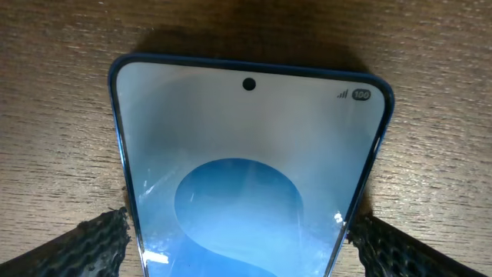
* **the phone at (250, 137) distance (gripper tips):** 4.1 cm.
